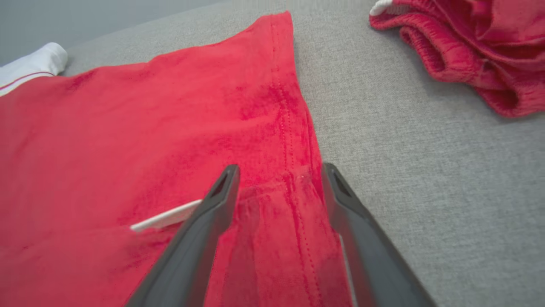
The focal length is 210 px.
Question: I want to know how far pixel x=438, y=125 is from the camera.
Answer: 13.2 centimetres

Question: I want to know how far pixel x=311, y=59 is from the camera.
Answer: 17.7 centimetres

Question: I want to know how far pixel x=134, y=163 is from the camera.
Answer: 15.5 centimetres

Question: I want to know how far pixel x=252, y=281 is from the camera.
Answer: 11.3 centimetres

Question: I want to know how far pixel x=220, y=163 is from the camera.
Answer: 14.4 centimetres

